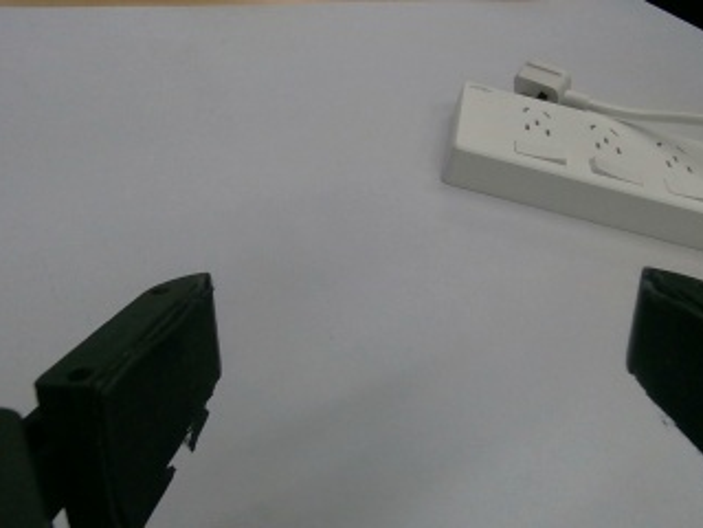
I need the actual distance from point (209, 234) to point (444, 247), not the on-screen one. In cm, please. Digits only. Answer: 11.2
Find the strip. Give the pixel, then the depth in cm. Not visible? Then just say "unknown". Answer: (633, 177), 25.9 cm
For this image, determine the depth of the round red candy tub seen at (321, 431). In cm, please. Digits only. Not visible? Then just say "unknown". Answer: unknown
